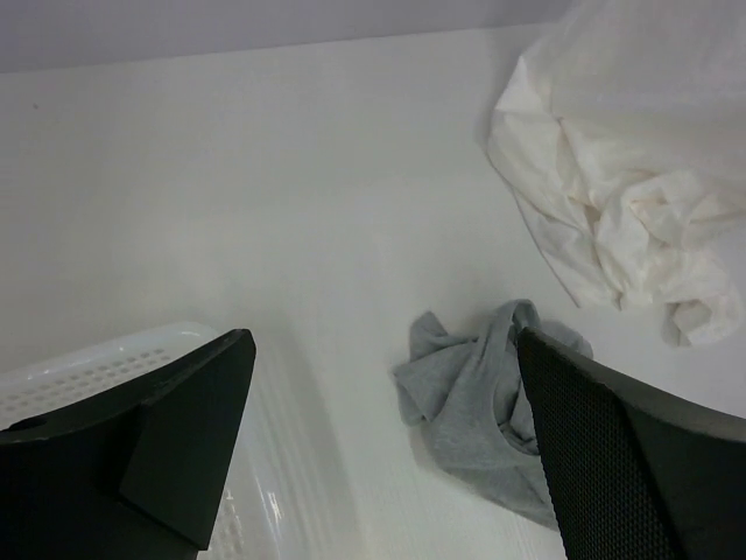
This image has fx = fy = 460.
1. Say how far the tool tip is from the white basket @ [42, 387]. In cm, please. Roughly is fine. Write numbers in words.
Thirty-two centimetres
